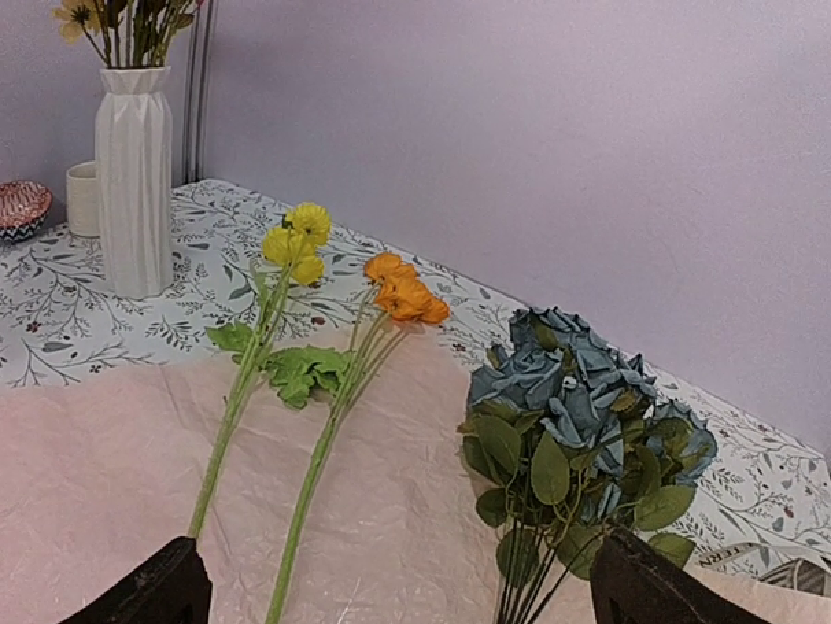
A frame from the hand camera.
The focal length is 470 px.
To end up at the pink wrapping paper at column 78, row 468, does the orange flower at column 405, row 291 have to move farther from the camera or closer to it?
closer
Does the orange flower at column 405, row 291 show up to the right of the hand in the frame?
yes
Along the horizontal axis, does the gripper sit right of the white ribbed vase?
yes
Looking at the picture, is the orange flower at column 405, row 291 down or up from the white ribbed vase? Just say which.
down
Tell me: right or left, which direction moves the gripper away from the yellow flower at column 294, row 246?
right
